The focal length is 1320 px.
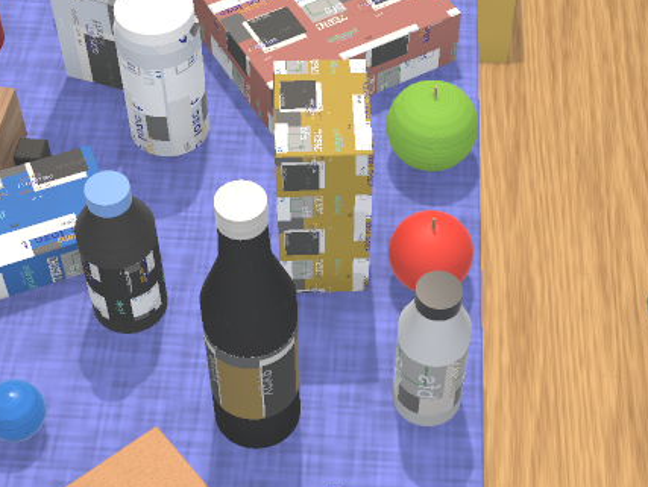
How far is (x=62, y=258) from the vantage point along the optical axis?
0.973 meters

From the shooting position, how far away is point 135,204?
0.893 metres

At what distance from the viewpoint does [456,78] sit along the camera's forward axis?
3.682 feet

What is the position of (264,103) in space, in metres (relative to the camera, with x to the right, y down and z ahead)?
(-0.048, -0.113, 1.066)

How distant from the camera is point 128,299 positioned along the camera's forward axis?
92.9 cm

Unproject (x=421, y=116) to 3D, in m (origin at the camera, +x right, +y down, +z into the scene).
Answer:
(0.075, -0.098, 1.010)

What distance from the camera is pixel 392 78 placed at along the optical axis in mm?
1107

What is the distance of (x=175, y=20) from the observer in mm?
966

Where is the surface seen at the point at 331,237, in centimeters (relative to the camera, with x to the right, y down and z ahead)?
(0.5, -0.4, 93.2)

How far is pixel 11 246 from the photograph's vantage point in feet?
3.159

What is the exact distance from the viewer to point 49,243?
965 mm

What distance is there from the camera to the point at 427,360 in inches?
33.39
